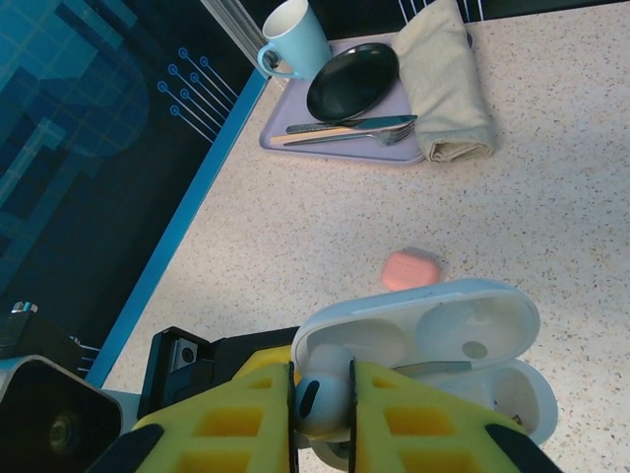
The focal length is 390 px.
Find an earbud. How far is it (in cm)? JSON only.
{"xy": [322, 389], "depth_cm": 8.7}
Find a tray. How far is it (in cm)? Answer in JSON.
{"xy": [289, 112], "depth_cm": 64.9}
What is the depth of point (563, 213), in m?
0.372
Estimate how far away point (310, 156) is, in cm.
58.6
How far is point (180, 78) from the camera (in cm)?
68.3
